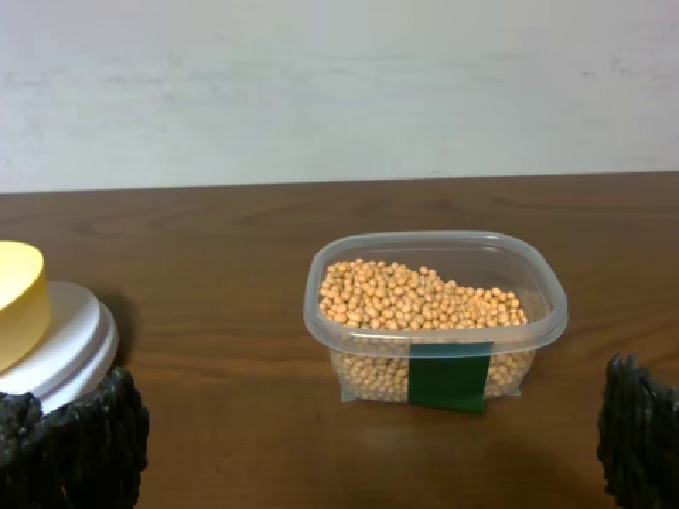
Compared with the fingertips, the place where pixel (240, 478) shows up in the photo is lower.
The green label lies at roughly 26.8 centimetres from the camera.
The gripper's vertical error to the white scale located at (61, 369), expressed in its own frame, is 11.3 centimetres down.
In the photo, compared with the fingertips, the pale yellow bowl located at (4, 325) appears higher.
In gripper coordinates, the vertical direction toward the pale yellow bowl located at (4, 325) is down.
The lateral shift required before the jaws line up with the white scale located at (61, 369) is 18.9 centimetres to the left.
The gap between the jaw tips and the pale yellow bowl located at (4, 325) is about 26.6 centimetres.
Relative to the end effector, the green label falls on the right.
